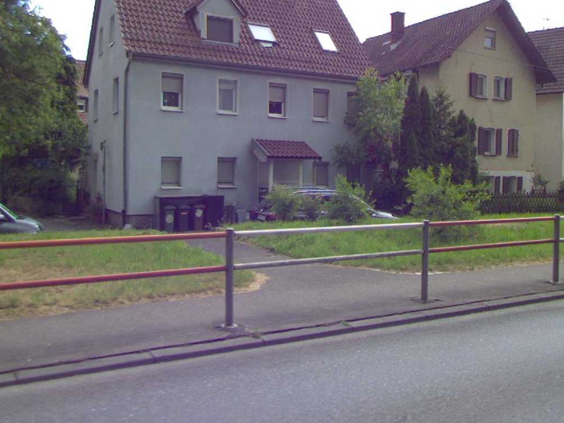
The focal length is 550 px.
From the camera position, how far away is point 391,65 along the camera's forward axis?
2773cm

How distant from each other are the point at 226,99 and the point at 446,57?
39.1 feet

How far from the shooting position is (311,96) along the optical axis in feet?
74.8

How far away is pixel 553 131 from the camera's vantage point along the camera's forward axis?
33.4 m

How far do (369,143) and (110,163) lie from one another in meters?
10.6

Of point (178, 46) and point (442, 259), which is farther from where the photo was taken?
point (178, 46)

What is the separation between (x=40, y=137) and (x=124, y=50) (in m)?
12.1

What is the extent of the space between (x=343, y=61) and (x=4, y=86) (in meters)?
19.1

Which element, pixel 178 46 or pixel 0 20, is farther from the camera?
pixel 178 46

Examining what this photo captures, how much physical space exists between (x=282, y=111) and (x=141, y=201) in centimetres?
673

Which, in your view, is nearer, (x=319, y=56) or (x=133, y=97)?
(x=133, y=97)

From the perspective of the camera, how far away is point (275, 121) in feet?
71.7

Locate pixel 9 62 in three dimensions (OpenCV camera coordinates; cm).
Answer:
(-304, -159, 592)

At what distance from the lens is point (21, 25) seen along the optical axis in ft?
19.2

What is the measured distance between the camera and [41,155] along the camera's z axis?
25.4 m

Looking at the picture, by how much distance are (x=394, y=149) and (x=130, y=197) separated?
1099 cm

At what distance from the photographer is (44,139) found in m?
7.38

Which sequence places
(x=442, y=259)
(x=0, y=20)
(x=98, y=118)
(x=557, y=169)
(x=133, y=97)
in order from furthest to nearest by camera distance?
1. (x=557, y=169)
2. (x=98, y=118)
3. (x=133, y=97)
4. (x=442, y=259)
5. (x=0, y=20)

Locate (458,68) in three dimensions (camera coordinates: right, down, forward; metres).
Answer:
(8.67, -6.80, 26.93)

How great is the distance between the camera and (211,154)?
809 inches

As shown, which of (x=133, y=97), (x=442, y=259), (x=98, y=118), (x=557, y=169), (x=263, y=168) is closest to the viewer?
(x=442, y=259)

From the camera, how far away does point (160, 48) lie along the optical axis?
62.3ft

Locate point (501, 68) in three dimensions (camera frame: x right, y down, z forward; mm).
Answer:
(11457, -7180, 28712)
